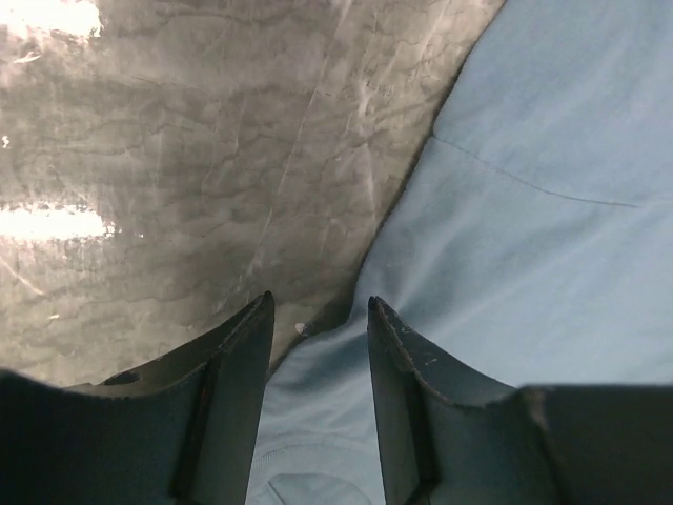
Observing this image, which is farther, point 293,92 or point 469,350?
point 469,350

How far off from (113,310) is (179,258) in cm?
2.8

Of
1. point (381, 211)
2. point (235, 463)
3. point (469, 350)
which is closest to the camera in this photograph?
point (235, 463)

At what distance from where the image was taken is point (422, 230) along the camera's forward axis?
161 mm

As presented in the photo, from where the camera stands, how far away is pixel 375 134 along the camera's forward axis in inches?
5.37

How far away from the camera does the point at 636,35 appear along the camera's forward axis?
0.154 m

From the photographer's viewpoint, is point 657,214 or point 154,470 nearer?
point 154,470

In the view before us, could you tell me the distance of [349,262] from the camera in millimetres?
157

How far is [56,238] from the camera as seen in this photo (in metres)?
0.117

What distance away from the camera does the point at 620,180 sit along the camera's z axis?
0.189 m

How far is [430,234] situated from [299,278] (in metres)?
0.055

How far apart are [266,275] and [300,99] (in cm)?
6.0

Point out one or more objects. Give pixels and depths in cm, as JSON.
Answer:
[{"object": "cloth", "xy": [527, 210], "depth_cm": 17.7}]

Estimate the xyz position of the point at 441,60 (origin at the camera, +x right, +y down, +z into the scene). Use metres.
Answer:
(0.034, -0.063, 0.132)

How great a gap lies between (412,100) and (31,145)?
0.363 feet

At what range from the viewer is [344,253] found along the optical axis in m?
0.154

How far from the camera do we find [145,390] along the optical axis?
0.064 meters

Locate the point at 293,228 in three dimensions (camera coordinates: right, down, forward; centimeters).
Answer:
(-1.4, -0.9, 14.2)
